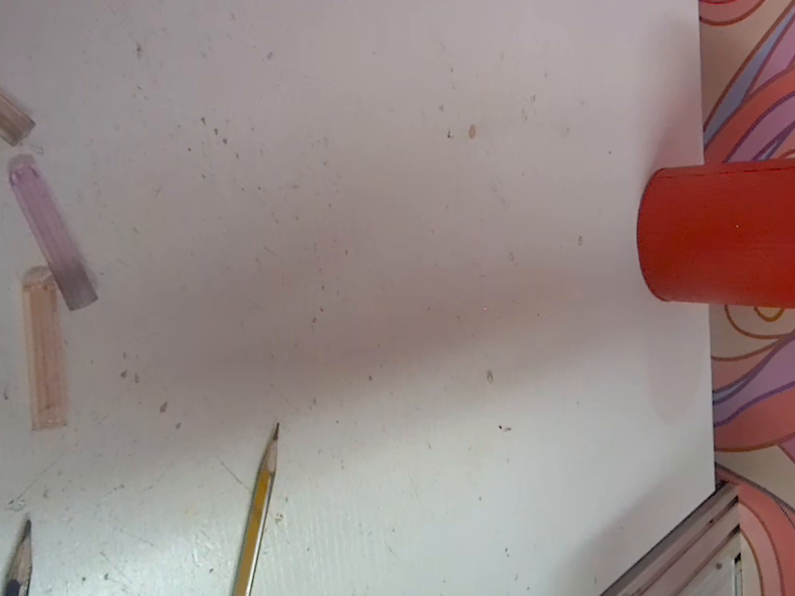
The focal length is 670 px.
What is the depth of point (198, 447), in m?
0.27
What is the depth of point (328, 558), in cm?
32.1
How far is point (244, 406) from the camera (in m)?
0.29
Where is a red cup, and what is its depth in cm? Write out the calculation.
Pixel: (772, 231)
Edge pixels: (763, 162), (763, 305)
Size in pixels = 305 - 162 = 143 px
Physical size ≈ 9.6 cm
Distance from the camera = focal length · physical size / size in pixels = 670 · 9.6 / 143 = 45.0 cm
